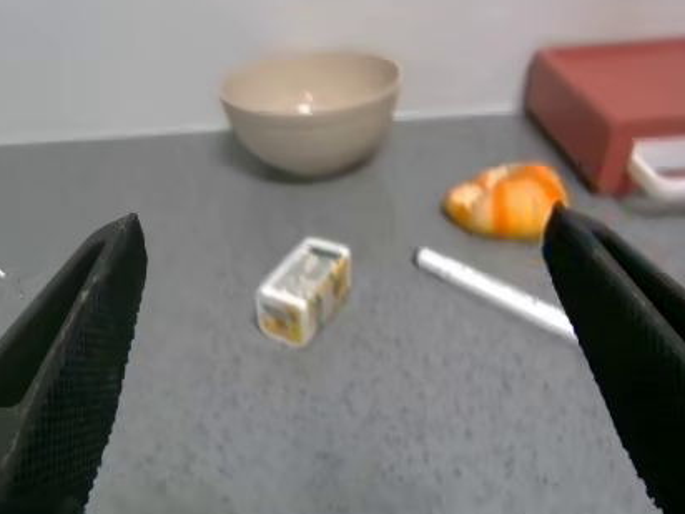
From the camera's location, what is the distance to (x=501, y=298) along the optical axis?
0.413 metres

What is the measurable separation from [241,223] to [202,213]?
0.052 metres

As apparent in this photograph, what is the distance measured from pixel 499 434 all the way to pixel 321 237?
24.1 cm

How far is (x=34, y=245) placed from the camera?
511mm

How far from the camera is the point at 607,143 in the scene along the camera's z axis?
19.81 inches

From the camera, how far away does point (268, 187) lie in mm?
582

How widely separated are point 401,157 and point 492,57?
7.14 inches

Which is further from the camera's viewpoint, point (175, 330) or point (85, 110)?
point (85, 110)

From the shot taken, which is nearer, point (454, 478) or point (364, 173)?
point (454, 478)

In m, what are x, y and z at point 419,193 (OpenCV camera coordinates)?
(0.078, -0.065, 0.557)

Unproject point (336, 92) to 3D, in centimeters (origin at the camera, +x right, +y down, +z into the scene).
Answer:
(-0.8, -20.0, 65.0)

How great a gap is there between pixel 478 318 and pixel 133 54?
532mm

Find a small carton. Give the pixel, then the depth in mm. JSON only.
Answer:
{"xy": [305, 291], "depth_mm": 380}

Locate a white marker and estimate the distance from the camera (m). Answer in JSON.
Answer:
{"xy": [496, 291], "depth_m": 0.418}

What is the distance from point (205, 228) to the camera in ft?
1.715

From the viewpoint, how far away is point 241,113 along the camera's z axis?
51.7 cm

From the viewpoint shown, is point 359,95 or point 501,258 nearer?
point 501,258

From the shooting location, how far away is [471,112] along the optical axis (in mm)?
710

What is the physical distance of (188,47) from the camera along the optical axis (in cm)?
65.4
